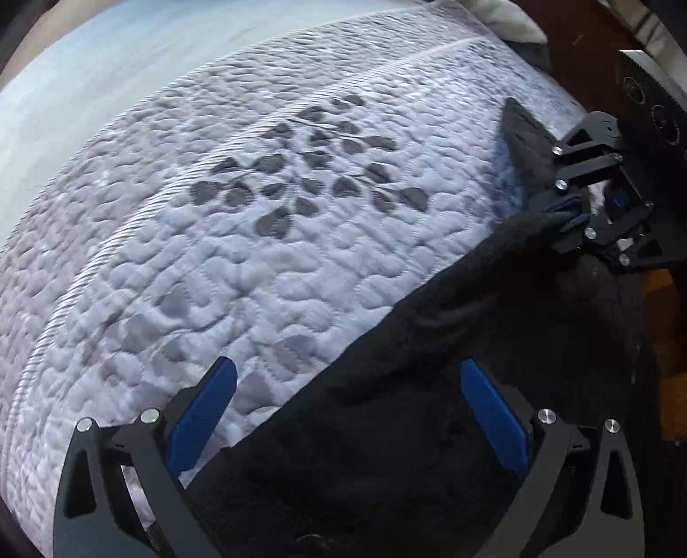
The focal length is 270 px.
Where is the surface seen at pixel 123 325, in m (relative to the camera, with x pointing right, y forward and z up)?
(-0.128, 0.119, -0.026)

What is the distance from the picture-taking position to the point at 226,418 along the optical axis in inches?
4.62

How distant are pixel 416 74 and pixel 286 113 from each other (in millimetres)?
201

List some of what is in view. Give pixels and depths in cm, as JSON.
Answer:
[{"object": "quilted mattress", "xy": [258, 259], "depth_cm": 15.2}]

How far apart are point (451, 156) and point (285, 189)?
0.505 ft

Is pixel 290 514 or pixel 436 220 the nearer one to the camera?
pixel 290 514

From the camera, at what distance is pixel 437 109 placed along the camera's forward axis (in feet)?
0.813

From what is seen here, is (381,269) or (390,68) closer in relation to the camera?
(381,269)

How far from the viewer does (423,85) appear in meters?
0.265

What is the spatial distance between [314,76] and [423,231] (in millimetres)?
205

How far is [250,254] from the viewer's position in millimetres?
152

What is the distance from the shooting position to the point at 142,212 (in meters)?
0.145

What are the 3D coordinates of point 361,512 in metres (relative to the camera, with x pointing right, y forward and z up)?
(0.009, 0.106, -0.124)

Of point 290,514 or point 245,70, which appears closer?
point 290,514

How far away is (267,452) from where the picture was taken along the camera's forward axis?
11.7 cm

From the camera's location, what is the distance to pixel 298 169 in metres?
0.180

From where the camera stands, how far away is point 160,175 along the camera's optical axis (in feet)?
0.516
